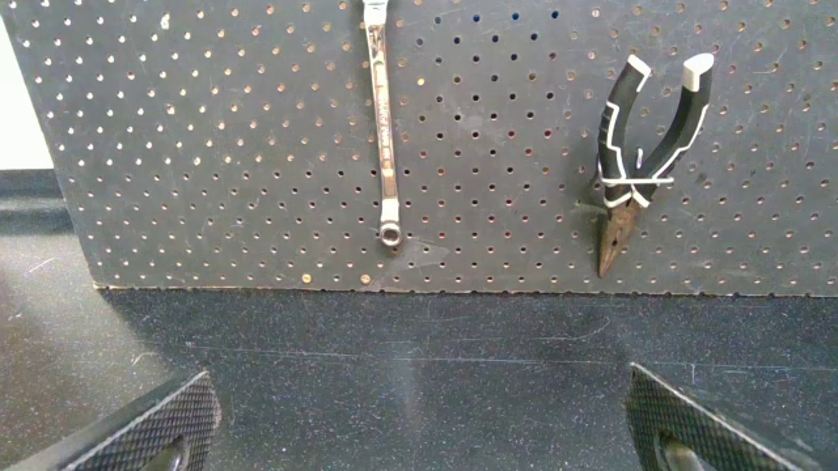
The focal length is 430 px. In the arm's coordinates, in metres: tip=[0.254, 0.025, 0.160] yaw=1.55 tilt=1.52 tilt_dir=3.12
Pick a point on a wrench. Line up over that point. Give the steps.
Wrench: pixel (384, 118)
Spot straight below the gripper: below the picture
Error right in the picture: about -0.034 m
Error up in the picture: about 0.241 m
Picture right, in the arm's axes = (cos(yaw), sin(yaw)) = (cos(1.55), sin(1.55)) = (0.021, 1.000)
Picture up, in the arm's axes = (-sin(yaw), cos(yaw)) = (-1.000, 0.021)
Move = error right * picture right + error up * picture up = -0.034 * (0.021, 1.000) + 0.241 * (-1.000, 0.021) = (-0.242, -0.029) m
New position = tip + move = (0.254, 0.025) + (-0.242, -0.029) = (0.012, -0.004) m
Length of the move = sqrt((-0.242)^2 + (-0.029)^2) = 0.244 m
Lined up to begin with (within 0.02 m)? 0.244 >= 0.02, so no
